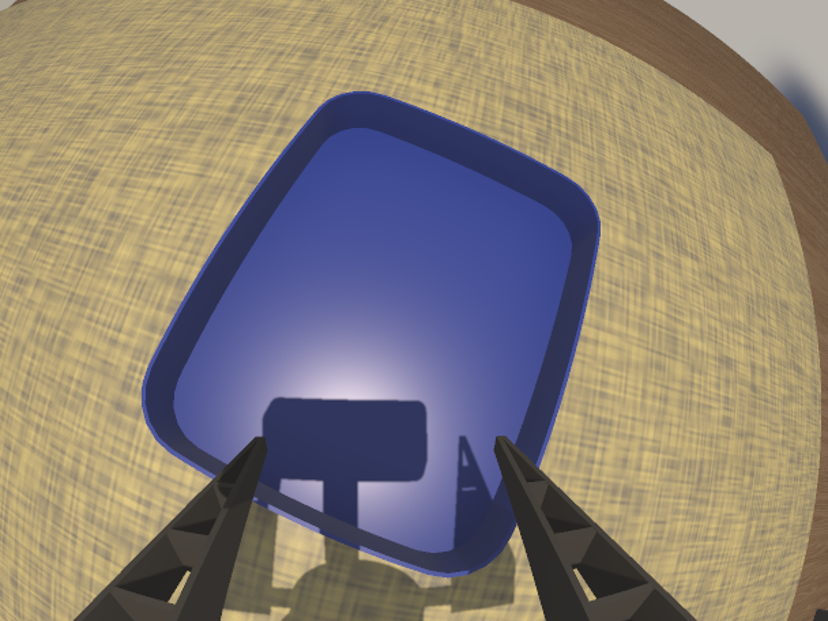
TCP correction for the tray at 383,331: 0.1 inches right; 0.6 inches up
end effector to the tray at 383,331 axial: 3.0 inches
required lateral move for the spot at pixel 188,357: left
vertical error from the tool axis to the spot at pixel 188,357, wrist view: 0.3 inches up
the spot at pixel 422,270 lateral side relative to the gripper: right
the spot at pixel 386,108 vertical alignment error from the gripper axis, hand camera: 5.5 inches up
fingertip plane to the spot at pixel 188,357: 2.4 inches
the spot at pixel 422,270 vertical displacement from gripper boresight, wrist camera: 1.6 inches up
